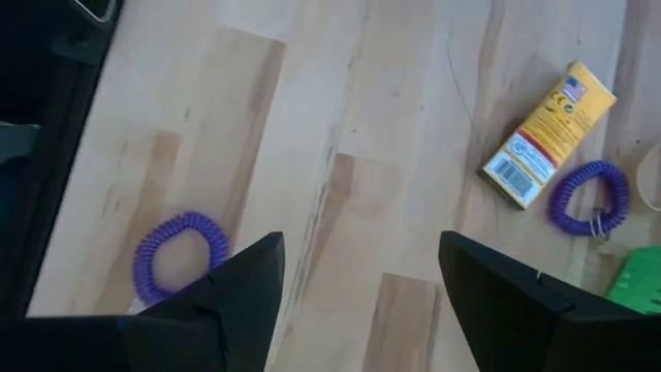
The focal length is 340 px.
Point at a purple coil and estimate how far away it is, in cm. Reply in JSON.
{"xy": [191, 220], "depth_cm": 18.2}
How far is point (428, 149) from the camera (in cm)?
20.9
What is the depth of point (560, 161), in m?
0.20
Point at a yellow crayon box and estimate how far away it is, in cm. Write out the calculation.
Location: (520, 169)
Endpoints: (528, 116), (571, 153)
Apparent size = √((571 − 528)² + (153 − 116)²) = 57 px
True size ≈ 3.5 cm
Distance from the camera = focal length × true size / apparent size = 340 × 3.5 / 57 = 20.9 cm
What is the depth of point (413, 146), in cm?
20.8
